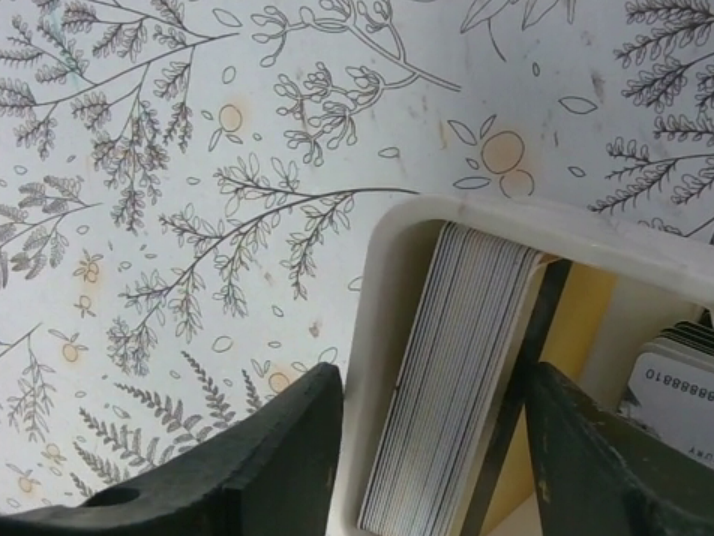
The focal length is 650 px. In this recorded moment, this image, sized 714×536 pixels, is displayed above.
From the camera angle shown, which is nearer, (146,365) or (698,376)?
(698,376)

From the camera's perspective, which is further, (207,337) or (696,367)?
(207,337)

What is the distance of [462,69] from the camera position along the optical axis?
0.598 feet

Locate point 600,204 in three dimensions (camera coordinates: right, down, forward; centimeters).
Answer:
(6.7, -1.7, 17.2)

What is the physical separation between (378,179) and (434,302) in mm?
74

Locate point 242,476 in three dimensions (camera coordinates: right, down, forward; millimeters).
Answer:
(-14, 26, 82)

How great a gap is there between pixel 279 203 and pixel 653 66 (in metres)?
0.122

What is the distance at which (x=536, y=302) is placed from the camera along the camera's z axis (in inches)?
5.16

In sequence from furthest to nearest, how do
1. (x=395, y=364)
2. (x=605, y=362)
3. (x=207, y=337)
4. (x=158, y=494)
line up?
(x=207, y=337)
(x=605, y=362)
(x=395, y=364)
(x=158, y=494)

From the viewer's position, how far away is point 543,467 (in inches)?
4.61

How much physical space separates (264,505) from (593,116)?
13.3cm

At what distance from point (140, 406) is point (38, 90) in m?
0.128

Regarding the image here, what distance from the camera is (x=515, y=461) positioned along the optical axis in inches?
6.12

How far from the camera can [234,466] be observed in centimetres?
8.7

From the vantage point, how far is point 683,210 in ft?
0.531

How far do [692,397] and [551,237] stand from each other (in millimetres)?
70

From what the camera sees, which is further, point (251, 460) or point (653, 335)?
point (653, 335)

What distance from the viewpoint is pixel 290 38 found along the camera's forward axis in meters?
0.206

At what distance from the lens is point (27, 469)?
325mm

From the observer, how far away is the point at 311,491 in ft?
0.365

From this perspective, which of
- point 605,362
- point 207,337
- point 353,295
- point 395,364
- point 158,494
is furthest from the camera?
point 207,337

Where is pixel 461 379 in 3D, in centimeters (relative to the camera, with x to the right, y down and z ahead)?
(2.3, 2.4, 13.8)

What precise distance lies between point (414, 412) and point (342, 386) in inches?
0.69
